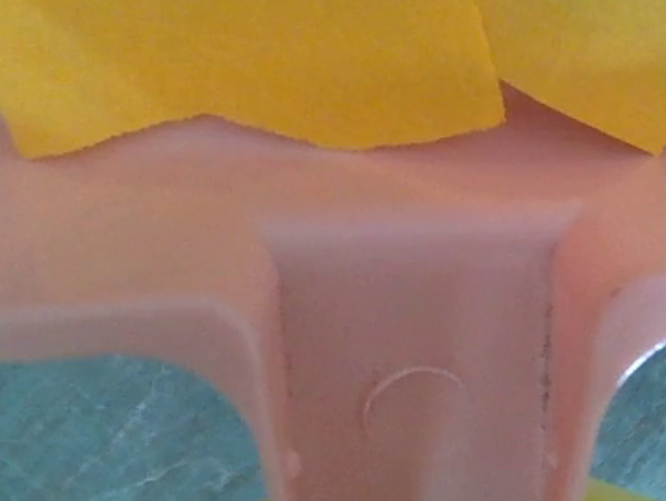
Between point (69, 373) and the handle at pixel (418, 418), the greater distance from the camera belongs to point (69, 373).
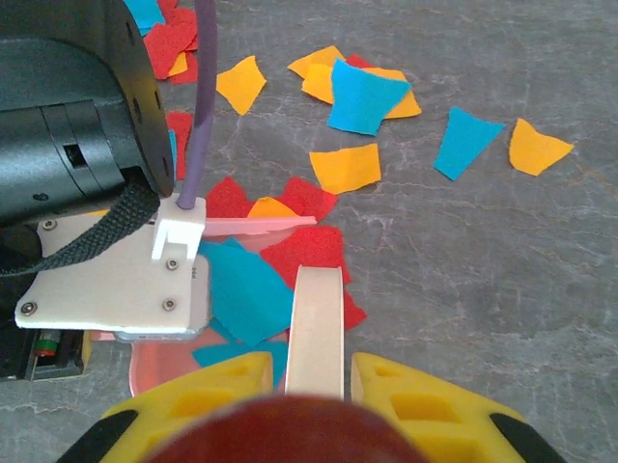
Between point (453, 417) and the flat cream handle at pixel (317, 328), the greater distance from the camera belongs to the flat cream handle at pixel (317, 328).
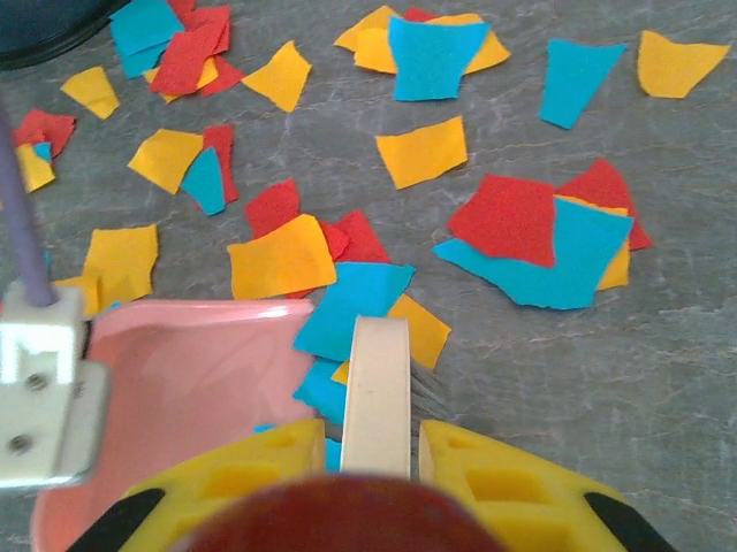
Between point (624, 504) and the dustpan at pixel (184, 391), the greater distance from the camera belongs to the dustpan at pixel (184, 391).
